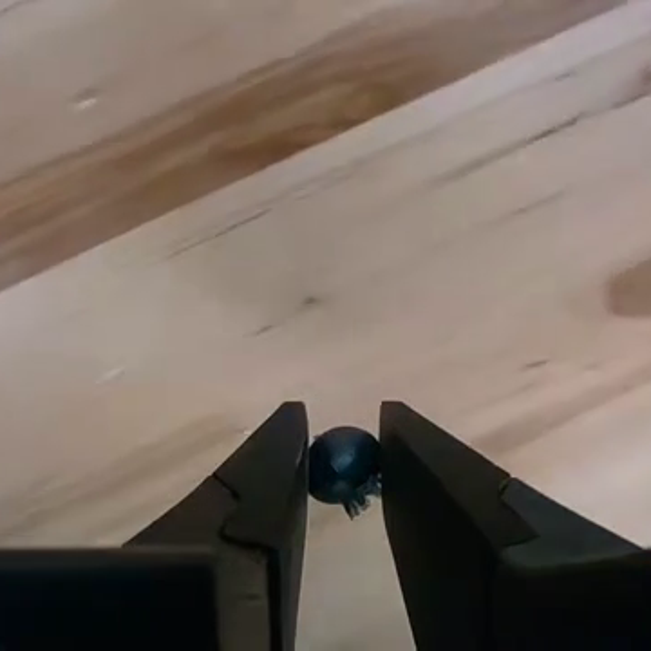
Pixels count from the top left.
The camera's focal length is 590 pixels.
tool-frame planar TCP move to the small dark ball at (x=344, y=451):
0.2 cm left; 0.1 cm down.
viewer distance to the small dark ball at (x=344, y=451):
10.6 cm.
